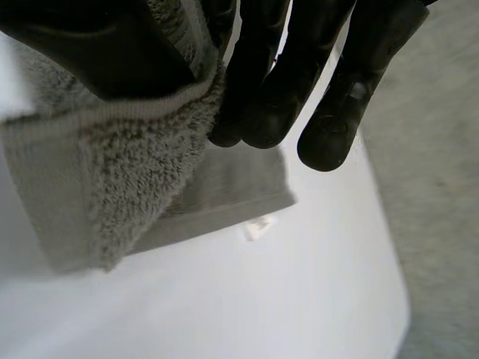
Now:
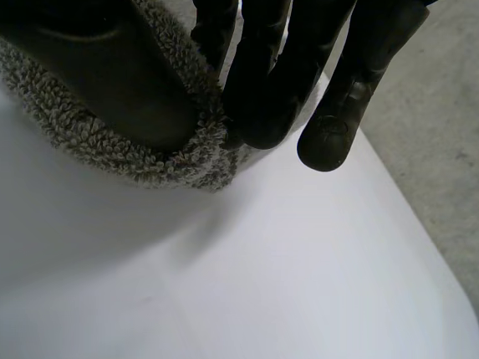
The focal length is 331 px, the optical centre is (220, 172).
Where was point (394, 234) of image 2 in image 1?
[344, 231]
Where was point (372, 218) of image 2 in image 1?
[324, 213]
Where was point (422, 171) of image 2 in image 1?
[404, 188]
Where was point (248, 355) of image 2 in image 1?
[161, 258]
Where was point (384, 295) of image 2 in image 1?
[301, 268]
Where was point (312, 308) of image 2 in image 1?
[224, 252]
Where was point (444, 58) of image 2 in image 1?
[451, 92]
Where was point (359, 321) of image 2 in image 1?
[263, 275]
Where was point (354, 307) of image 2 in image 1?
[265, 265]
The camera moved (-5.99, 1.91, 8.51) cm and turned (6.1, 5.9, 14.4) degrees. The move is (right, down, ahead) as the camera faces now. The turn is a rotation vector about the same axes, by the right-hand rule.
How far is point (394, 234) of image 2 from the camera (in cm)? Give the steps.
In image 1: (344, 231)
Lens distortion: small
With the camera's turn undone = (344, 231) rotated by (-6.1, -5.9, -14.4) degrees = (324, 237)
Parallax in x = 324 - 394 = -70 px
Pixels from centre = 324 - 220 = 104 px
Depth = (focal length · move right - pixels from centre · move ahead) / parallax = (331 · (-5.99) - 104 · 8.51) / (-70) = (-1982.69 - 885.04) / (-70) = -2867.73 / (-70) = 41.0 cm
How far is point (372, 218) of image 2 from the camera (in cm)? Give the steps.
In image 1: (324, 213)
Lens distortion: small
With the camera's turn undone = (324, 213) rotated by (-6.1, -5.9, -14.4) degrees = (300, 225)
Parallax in x = 300 - 372 = -72 px
Pixels from centre = 300 - 220 = 80 px
Depth = (focal length · move right - pixels from centre · move ahead) / parallax = (331 · (-5.99) - 80 · 8.51) / (-72) = (-1982.69 - 680.8) / (-72) = -2663.49 / (-72) = 37.0 cm
